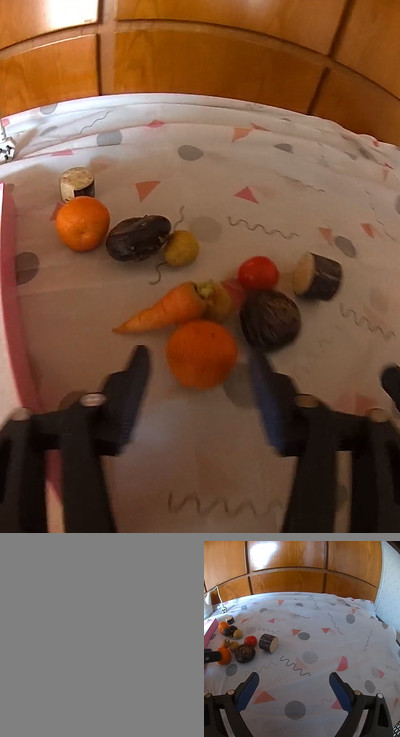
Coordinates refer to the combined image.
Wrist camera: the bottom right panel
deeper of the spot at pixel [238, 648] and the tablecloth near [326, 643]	tablecloth near [326, 643]
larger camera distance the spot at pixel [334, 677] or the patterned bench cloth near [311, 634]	patterned bench cloth near [311, 634]
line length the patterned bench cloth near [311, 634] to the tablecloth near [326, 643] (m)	0.05
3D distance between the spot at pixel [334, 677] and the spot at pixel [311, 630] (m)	0.17
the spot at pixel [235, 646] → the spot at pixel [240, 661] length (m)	0.05
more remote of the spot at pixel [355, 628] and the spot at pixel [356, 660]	spot at pixel [355, 628]
